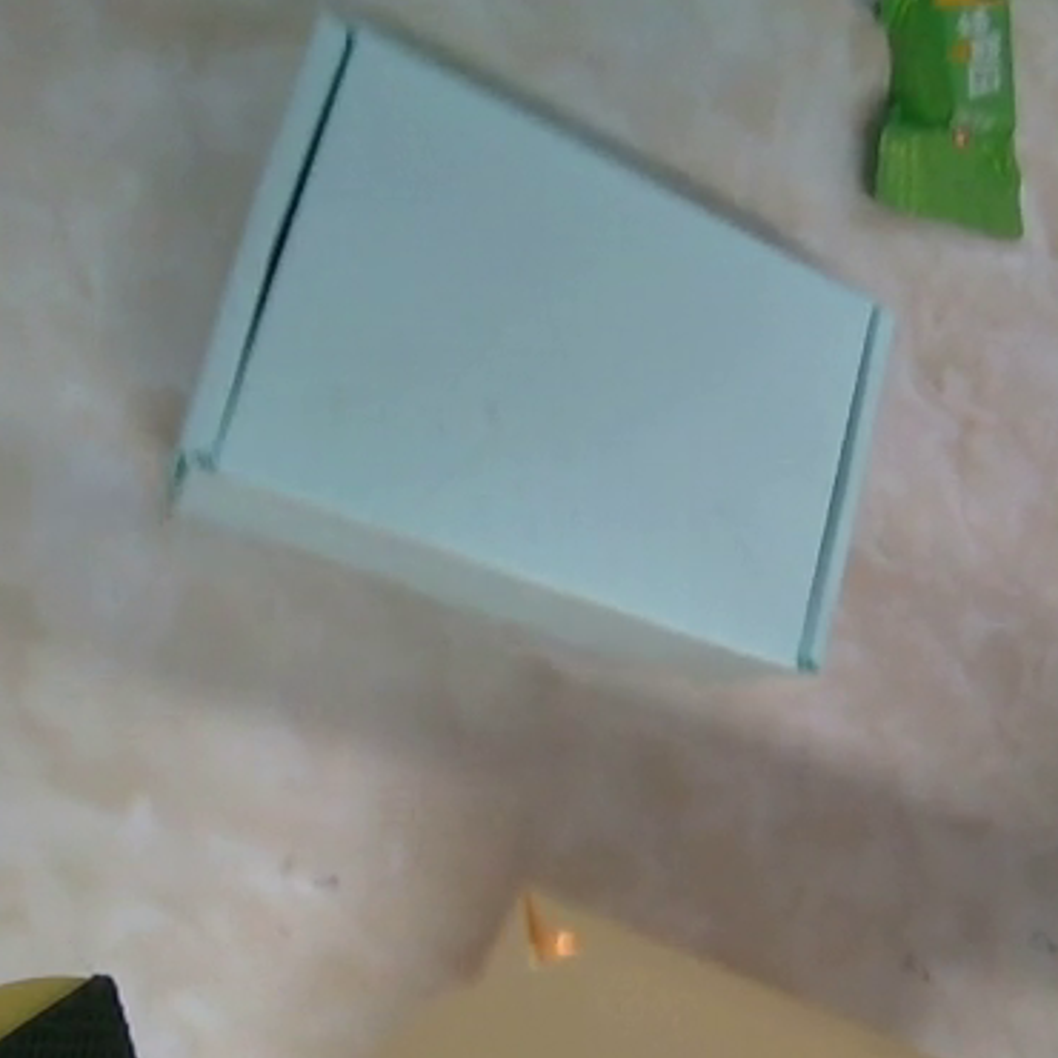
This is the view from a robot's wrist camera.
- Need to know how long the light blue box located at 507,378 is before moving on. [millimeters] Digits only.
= 153
